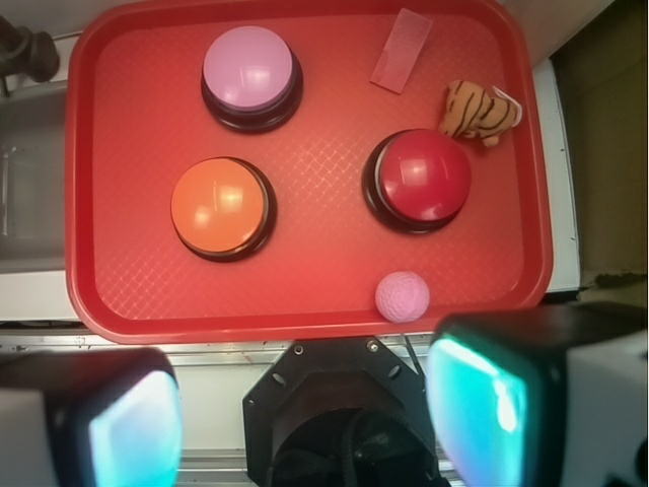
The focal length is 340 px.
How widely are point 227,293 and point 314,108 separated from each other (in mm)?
179

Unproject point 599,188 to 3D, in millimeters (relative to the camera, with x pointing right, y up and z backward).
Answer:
(265, 55, -282)

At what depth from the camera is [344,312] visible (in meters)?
0.284

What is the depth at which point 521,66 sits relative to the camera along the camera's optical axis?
280mm

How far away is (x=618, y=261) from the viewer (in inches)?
10.54

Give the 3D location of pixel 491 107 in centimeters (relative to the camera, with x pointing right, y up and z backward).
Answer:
(14.6, 11.3, -25.8)

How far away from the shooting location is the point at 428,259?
0.954ft

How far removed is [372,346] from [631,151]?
0.271 m

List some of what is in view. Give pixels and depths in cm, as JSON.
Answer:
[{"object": "small pale pink ball", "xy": [403, 296], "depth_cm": 25.2}, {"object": "tray", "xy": [305, 305], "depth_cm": 28.6}, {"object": "pink button", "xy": [250, 71], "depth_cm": 25.9}]

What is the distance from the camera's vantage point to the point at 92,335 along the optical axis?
0.928 feet

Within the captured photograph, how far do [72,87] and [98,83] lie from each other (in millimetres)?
24

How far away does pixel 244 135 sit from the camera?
0.956 feet

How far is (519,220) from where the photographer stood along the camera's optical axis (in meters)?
0.294

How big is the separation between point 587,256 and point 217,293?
34.2 cm

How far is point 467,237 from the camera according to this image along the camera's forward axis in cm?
29.3
